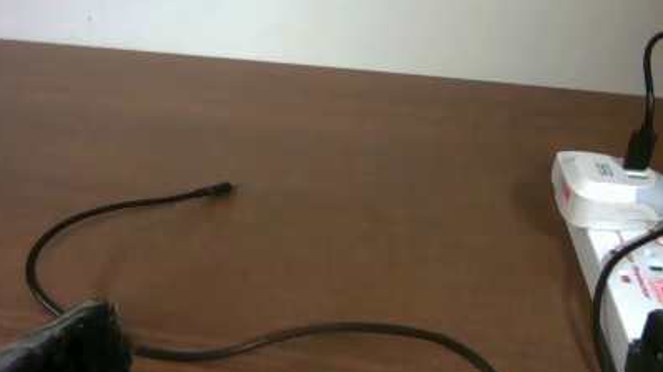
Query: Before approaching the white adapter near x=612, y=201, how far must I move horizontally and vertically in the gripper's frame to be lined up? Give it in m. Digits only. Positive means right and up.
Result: +0.144, -0.111
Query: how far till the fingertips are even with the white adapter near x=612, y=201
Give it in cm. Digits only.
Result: 22.5
